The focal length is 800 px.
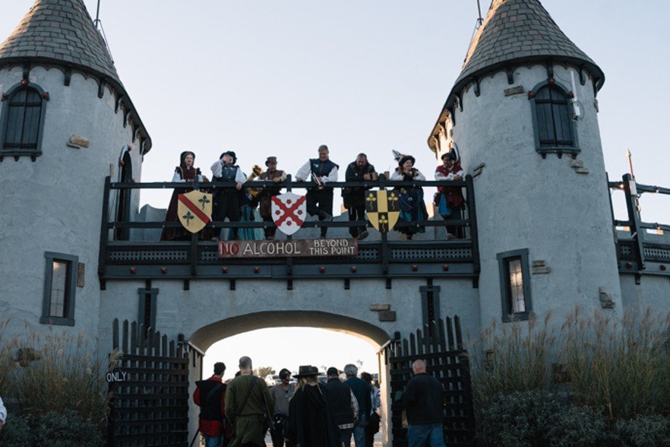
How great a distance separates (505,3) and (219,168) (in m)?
6.82

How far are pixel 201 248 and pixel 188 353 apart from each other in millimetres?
1863

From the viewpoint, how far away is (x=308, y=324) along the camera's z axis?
616 inches

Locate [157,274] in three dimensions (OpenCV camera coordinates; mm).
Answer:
(-3157, 912, 14098)

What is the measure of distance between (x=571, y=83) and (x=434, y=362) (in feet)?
20.1

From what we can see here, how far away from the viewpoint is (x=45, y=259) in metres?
13.2

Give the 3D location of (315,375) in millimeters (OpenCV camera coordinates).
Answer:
(-233, 1790, 9477)

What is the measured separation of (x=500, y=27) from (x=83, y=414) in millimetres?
10550

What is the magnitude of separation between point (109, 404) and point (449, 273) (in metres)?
6.44

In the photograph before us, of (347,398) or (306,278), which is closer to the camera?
(347,398)

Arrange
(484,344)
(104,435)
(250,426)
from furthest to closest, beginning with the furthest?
(484,344), (104,435), (250,426)

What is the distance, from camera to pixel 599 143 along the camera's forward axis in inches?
586

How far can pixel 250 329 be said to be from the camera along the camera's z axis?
52.3ft

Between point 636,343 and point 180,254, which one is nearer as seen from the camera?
point 636,343

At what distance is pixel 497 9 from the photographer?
16455mm

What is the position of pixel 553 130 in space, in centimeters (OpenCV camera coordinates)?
(390, -167, 1443)

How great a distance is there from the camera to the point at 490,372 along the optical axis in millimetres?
11787

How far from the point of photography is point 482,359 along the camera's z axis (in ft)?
44.1

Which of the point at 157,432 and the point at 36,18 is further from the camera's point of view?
the point at 36,18

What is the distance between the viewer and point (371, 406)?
12433mm

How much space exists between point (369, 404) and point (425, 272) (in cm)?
308

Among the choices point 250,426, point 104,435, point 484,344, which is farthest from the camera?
point 484,344

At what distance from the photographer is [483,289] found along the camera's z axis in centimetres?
1430
